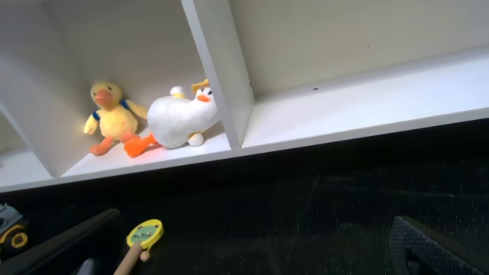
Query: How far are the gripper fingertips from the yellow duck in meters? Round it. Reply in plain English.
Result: 0.43 m, roughly.
